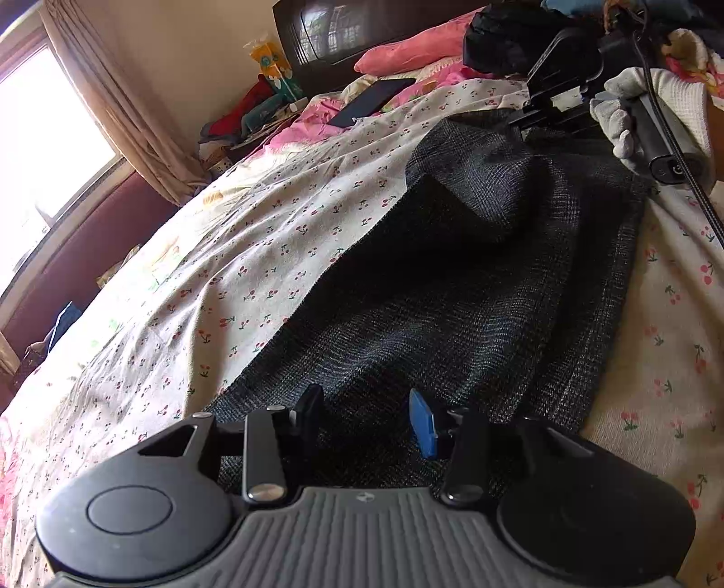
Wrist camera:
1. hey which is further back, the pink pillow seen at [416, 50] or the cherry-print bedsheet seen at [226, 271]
the pink pillow
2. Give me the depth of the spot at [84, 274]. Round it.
144 cm
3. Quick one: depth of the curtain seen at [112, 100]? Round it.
125 cm
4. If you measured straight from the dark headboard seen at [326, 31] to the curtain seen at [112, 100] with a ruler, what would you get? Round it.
134 cm
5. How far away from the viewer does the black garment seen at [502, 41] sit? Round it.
35 cm
